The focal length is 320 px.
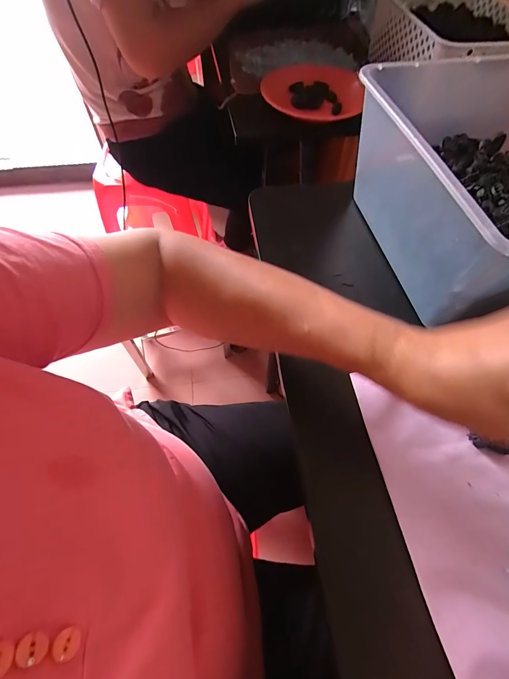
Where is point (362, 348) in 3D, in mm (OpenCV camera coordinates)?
(72, 6, 215)

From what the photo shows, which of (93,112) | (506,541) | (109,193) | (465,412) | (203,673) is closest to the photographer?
(465,412)

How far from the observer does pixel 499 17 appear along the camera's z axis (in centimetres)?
61.1

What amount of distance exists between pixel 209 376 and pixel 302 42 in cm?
92.2

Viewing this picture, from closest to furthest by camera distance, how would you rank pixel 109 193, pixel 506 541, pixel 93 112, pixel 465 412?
pixel 465 412
pixel 506 541
pixel 93 112
pixel 109 193

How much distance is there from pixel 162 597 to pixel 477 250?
0.321 m

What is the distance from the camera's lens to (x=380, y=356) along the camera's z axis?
0.209 metres

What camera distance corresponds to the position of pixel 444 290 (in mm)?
306

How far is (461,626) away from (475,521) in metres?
0.074

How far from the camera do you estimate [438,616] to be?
0.734 ft

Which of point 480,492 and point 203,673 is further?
point 480,492

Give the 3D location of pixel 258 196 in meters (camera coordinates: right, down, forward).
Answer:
(0.006, -0.211, 0.484)

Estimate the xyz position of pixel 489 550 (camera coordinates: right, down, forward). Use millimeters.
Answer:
(184, 165, 248)

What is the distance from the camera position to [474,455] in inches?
11.20

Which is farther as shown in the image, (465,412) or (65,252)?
(65,252)

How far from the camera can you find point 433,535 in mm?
256

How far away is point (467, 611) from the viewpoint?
0.741 feet

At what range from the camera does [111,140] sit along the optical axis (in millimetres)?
864

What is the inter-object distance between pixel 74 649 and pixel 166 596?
47 mm

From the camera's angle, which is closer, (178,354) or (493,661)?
(493,661)

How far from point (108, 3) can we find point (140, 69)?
14.4 centimetres

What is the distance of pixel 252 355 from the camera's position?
122.5 centimetres
